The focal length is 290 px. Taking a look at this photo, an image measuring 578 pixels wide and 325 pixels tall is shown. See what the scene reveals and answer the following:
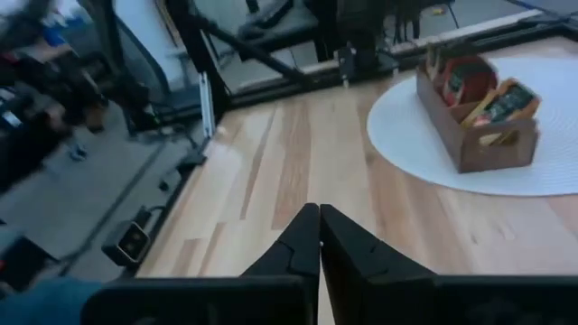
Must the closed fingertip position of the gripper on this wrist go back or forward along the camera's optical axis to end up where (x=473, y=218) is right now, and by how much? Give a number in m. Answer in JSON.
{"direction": "forward", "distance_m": 0.205}

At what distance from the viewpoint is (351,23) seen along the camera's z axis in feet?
1.937

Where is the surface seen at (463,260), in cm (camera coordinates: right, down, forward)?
(16.9, 9.3, 28.2)

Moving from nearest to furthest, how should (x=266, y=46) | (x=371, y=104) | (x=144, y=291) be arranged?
(x=144, y=291)
(x=371, y=104)
(x=266, y=46)

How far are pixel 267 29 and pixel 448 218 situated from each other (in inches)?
36.46

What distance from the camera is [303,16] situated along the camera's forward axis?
1.029 metres

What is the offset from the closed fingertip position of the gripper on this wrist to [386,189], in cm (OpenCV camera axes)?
(11.5, 1.4, 27.5)

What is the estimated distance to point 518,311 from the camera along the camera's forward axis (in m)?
0.036

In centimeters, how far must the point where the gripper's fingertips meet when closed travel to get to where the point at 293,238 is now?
3.5

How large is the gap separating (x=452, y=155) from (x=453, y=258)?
0.153 metres

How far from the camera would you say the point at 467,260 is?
0.923 feet

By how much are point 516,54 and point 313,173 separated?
0.466 metres

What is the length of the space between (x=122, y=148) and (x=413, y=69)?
9.886 ft

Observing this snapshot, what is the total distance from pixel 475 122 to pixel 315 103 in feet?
1.076

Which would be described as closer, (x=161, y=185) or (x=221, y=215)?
(x=221, y=215)

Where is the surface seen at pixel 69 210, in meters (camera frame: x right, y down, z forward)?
(-1.716, 0.362, 2.266)

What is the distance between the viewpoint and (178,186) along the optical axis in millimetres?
533

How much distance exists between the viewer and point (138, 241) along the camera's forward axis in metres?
0.404

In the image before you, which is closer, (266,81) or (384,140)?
(384,140)

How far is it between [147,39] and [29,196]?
1824 millimetres

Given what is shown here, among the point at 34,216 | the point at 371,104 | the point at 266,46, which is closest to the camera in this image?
the point at 371,104

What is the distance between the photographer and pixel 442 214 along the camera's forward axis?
32.9 cm

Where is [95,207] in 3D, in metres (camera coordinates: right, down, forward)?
(-1.469, 0.323, 2.195)

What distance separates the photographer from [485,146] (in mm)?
344

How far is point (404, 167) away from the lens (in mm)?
405

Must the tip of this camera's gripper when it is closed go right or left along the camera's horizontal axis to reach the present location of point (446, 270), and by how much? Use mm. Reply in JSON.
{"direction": "right", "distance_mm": 140}

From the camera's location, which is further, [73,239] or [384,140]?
[73,239]
